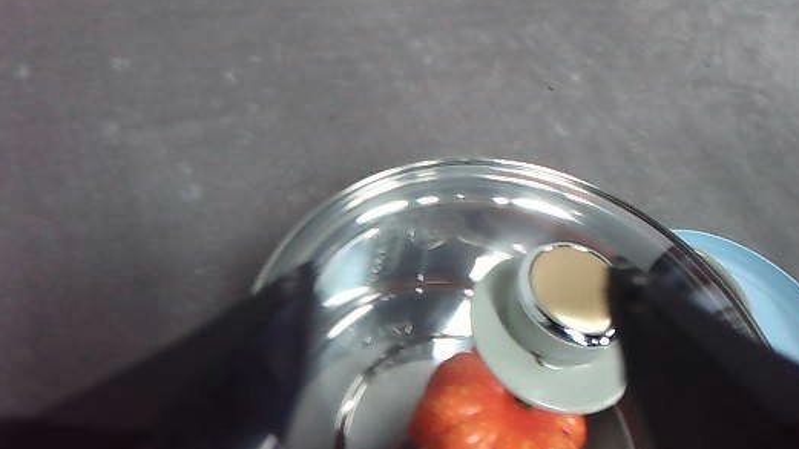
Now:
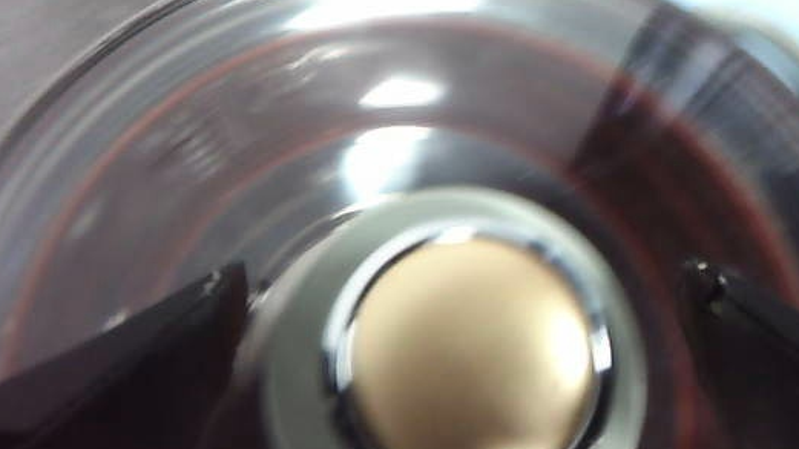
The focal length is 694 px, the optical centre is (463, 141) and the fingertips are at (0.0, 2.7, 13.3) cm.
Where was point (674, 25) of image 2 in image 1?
[677, 250]
